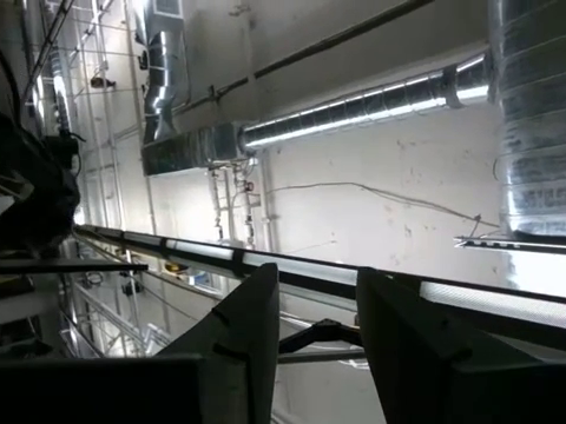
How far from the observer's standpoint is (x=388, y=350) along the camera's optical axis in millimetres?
82

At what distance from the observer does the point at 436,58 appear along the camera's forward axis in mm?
2210

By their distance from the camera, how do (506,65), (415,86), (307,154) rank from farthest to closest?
(307,154) > (415,86) > (506,65)

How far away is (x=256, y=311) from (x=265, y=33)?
3575mm

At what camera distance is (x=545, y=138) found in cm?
135.5

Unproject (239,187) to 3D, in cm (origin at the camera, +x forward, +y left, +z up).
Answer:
(357.7, 40.0, 22.4)

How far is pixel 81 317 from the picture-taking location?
5591 mm

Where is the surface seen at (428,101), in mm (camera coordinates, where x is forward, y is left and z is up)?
(1889, -725, 548)

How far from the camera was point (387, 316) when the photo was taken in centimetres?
8.2

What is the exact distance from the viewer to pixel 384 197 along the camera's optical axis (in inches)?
97.89

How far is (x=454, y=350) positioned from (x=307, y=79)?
311.5 cm

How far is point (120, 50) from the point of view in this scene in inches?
194.38

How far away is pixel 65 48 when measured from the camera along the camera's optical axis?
17.810 feet

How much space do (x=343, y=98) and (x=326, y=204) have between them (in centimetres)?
84.0

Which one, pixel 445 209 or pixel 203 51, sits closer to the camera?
pixel 445 209

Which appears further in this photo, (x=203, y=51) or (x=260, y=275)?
(x=203, y=51)

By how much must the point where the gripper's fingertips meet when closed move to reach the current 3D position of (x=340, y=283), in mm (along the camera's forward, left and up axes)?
(1596, -245, -300)

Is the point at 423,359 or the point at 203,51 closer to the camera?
the point at 423,359

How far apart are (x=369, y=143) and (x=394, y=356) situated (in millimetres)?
2584

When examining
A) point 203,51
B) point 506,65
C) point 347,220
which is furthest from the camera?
point 203,51

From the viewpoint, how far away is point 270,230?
3.385 metres

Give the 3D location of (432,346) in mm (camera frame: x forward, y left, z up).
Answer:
(64, -25, -23)

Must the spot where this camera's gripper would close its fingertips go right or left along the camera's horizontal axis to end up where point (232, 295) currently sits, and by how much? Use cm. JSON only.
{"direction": "left", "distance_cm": 2.2}

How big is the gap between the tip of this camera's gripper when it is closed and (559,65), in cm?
156.9

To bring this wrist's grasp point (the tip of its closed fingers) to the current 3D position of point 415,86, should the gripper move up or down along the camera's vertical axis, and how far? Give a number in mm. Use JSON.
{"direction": "up", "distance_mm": 657}

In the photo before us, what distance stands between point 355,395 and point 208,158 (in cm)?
231.6

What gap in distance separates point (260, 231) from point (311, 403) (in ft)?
5.161
